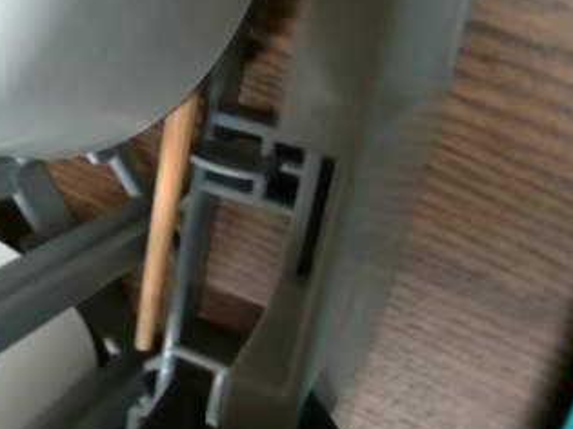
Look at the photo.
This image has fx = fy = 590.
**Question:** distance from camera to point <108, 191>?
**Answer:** 18.2 centimeters

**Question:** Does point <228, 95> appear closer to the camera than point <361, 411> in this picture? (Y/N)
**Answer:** Y

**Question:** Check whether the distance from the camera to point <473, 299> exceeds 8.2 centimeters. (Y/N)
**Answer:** Y

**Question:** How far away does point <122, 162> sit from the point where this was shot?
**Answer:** 17.3 centimeters

